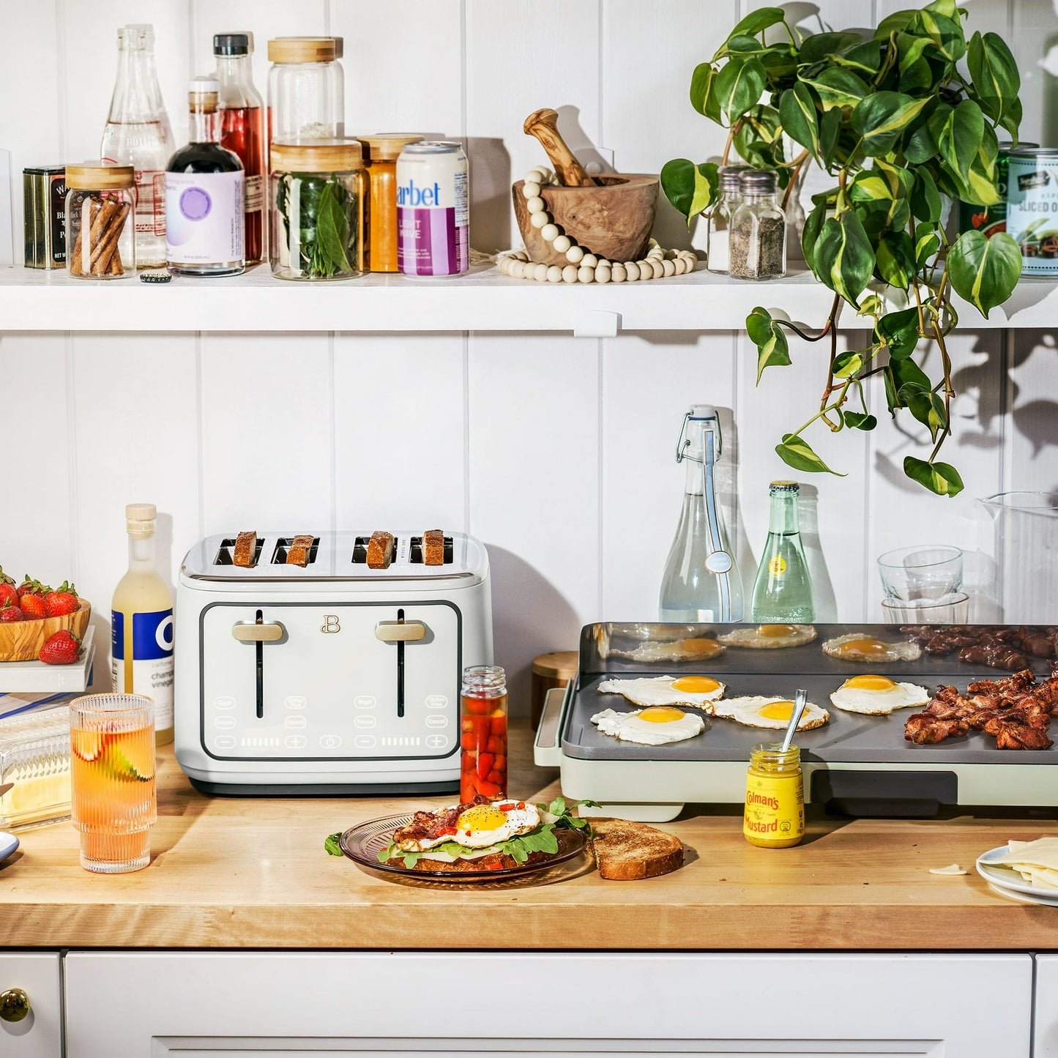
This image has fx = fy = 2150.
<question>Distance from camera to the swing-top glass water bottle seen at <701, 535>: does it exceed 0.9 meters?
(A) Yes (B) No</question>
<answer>A</answer>
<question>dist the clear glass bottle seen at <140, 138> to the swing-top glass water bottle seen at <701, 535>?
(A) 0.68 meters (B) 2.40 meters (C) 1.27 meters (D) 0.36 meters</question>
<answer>A</answer>
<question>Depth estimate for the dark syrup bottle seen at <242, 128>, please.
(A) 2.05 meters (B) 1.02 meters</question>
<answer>A</answer>
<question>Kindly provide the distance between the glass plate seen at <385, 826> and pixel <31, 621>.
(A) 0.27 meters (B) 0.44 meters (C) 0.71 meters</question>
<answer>B</answer>
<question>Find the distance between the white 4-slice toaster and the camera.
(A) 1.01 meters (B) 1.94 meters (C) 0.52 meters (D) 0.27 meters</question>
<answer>B</answer>
